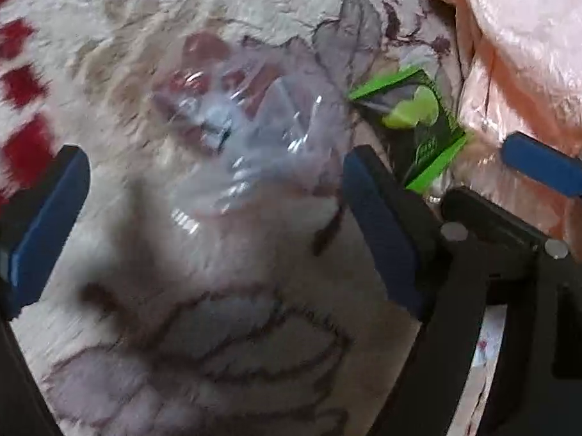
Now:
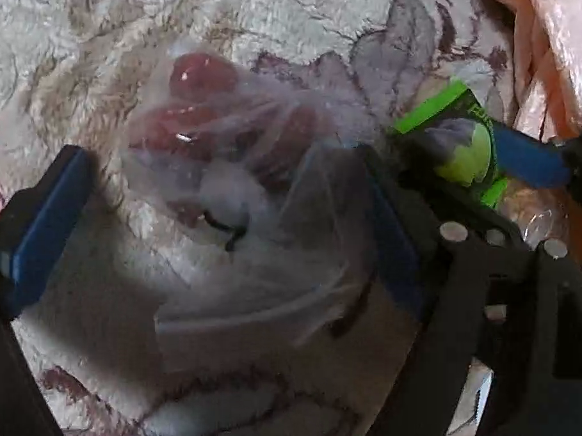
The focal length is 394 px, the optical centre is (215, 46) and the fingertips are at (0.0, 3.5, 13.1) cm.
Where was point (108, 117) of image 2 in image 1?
[138, 78]
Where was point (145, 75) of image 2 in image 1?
[162, 51]
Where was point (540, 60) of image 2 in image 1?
[478, 42]
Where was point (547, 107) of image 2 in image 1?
[489, 80]
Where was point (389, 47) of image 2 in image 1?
[343, 33]
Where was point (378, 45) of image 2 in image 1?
[334, 31]
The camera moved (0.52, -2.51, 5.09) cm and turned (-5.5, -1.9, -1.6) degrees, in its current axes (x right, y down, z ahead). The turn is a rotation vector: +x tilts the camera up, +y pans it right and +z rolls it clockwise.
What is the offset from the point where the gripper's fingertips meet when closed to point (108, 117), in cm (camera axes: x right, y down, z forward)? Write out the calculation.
In image 1: (138, 78)
Lens distortion: small
Without the rotation = (138, 78) rotated by (5.5, 1.9, 1.6) degrees = (151, 38)
Disparity in y = 38 - 117 = -79 px
Pixels from centre = 38 - 46 = -8 px
Depth = (focal length * move down - pixels from centre * move ahead) / disparity = (394 * (-2.51) - (-8) * 5.09) / (-79) = (-988.94 - (-40.72)) / (-79) = -948.22 / (-79) = 12.0 cm
Right of the camera: about -3.4 cm
Down from the camera: about 2.3 cm
Offset = (right, down, depth) - fingertips = (-3.4, 2.3, 12.0) - (0.0, 3.5, 13.1) = (-3.4, -1.2, -1.1) cm
Between the fingers? maybe
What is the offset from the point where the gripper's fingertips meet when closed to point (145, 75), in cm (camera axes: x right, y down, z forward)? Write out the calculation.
In image 1: (162, 51)
Lens distortion: small
Without the rotation = (162, 51) rotated by (5.5, 1.9, 1.6) degrees = (176, 12)
Disparity in y = 12 - 75 = -63 px
Pixels from centre = 12 - 46 = -34 px
Depth = (focal length * move down - pixels from centre * move ahead) / disparity = (394 * (-2.51) - (-34) * 5.09) / (-63) = (-988.94 - (-173.06)) / (-63) = -815.88 / (-63) = 13.0 cm
Right of the camera = (x - centre x) * depth / focal length = (145 - 215) * 13.0 / 394 = -2.3 cm
Down from the camera = (y - centre y) * depth / focal length = (75 - 46) * 13.0 / 394 = 1.0 cm
Offset = (right, down, depth) - fingertips = (-2.3, 1.0, 13.0) - (0.0, 3.5, 13.1) = (-2.3, -2.5, -0.1) cm
Between the fingers? no
